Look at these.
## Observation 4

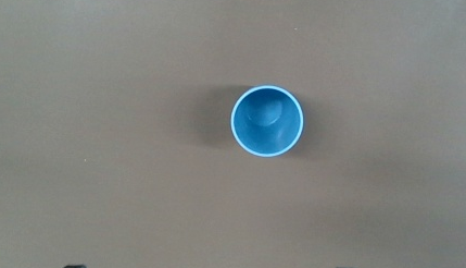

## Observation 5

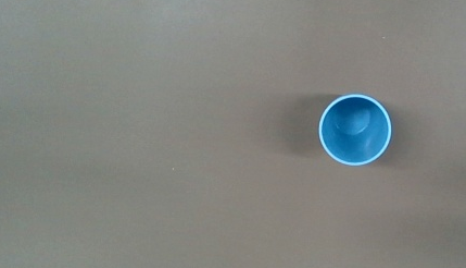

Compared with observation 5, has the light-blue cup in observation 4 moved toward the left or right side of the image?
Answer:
Left.
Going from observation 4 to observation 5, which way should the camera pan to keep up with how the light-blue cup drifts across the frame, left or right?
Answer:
Right.
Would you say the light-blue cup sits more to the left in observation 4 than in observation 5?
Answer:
Yes.
